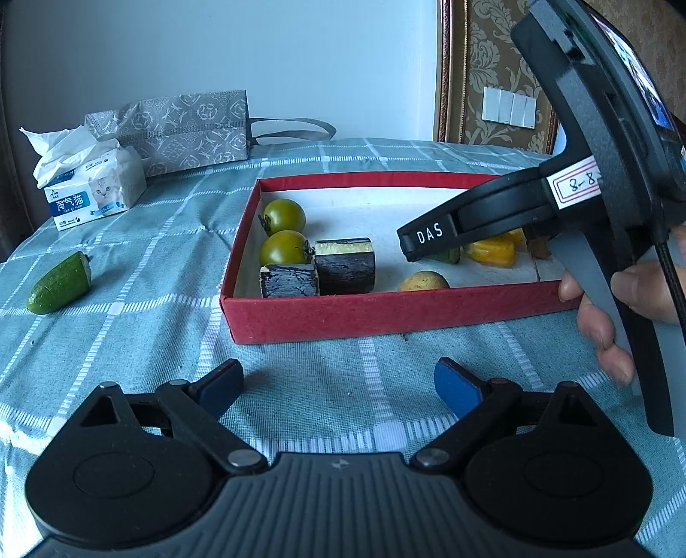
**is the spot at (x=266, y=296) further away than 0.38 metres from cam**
no

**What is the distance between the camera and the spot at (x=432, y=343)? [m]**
approximately 0.176 metres

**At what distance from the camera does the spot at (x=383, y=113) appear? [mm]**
approximately 710 millimetres

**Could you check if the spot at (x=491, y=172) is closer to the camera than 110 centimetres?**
yes

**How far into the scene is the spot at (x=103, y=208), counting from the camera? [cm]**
approximately 32.9 centimetres

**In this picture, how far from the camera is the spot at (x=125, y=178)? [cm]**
approximately 32.8 centimetres

